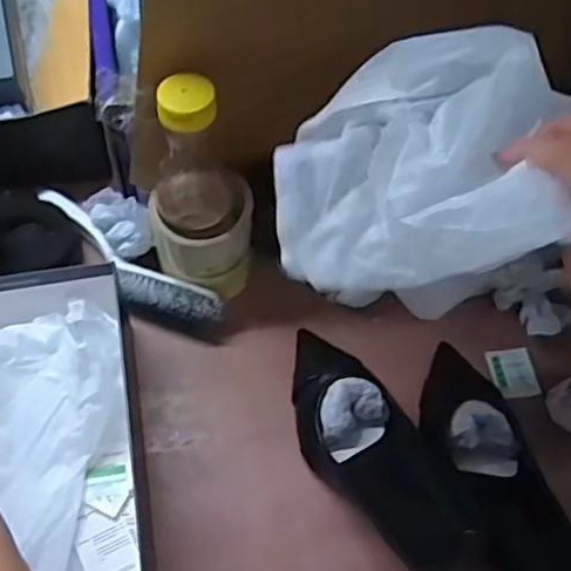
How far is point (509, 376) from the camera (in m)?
0.557
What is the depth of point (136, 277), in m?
0.584
